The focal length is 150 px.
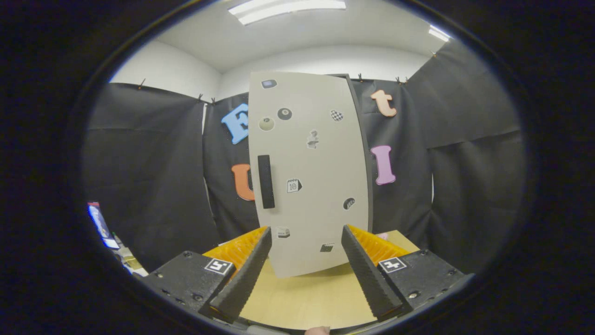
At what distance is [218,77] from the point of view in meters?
1.53

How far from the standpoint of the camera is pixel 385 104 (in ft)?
3.02

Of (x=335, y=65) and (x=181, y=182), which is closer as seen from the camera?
(x=181, y=182)

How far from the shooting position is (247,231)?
1.03 meters

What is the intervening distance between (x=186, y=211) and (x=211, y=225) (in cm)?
27.0

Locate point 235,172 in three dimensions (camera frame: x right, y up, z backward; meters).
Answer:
(-0.508, -0.030, -1.067)

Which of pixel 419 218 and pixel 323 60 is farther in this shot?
pixel 323 60

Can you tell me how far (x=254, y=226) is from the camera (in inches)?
40.00

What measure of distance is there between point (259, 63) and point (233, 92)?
1.943 ft

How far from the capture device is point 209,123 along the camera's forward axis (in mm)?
1135

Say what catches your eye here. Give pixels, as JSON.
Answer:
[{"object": "cabinet door", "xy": [309, 172]}, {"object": "bench", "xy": [307, 298]}]

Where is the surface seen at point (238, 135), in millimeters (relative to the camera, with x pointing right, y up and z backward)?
(-507, 311, -1100)

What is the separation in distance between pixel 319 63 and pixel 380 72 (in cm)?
66.0

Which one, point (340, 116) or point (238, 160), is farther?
point (238, 160)

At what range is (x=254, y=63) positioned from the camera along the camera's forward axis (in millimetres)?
1468

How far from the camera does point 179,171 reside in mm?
851

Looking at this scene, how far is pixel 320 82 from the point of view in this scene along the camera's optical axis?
17.94 inches

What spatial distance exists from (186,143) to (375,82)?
166.5cm
